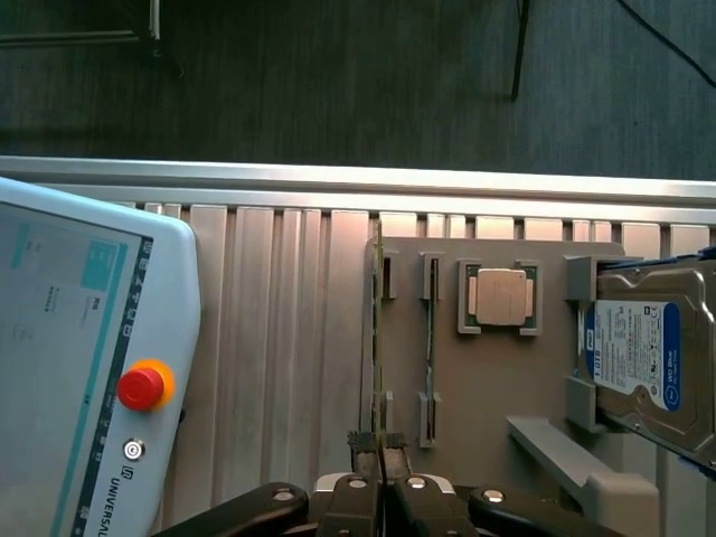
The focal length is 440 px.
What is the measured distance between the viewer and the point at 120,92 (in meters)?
1.245

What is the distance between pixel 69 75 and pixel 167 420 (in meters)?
1.337

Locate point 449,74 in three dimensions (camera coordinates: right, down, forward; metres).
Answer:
(0.261, -0.566, 1.243)

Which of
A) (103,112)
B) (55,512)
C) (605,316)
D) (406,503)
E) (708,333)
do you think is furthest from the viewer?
(103,112)

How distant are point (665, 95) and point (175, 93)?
1392 millimetres

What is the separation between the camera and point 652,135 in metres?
1.225

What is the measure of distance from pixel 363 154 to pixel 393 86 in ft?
0.711

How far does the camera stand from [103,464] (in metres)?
0.327

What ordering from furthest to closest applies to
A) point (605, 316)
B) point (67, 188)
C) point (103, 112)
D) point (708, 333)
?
point (103, 112) → point (67, 188) → point (605, 316) → point (708, 333)

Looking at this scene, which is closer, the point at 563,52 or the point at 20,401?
the point at 20,401

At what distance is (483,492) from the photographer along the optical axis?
9.0cm

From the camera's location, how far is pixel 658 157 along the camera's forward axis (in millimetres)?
1219

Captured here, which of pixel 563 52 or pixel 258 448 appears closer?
pixel 258 448

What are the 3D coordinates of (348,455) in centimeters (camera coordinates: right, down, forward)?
(-0.7, 14.7, 35.5)

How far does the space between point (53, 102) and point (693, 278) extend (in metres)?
1.538

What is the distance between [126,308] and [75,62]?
1.290 meters

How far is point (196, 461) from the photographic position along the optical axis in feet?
1.182

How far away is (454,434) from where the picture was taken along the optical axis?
0.344 m

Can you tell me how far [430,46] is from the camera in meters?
1.249

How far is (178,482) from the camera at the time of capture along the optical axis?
1.181 feet

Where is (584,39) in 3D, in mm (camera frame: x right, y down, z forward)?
(653, -672, 1251)

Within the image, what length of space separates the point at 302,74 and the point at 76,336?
3.608 ft

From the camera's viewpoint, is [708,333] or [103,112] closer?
[708,333]
